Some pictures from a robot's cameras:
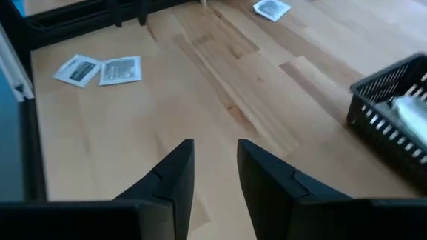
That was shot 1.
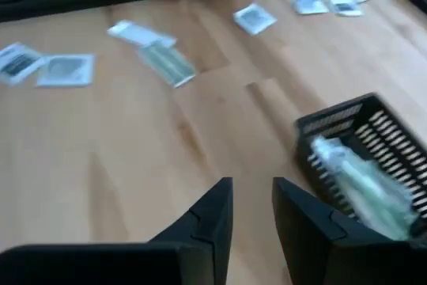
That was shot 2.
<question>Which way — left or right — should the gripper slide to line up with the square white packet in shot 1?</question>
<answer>left</answer>
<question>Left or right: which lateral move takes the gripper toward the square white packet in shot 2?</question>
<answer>left</answer>
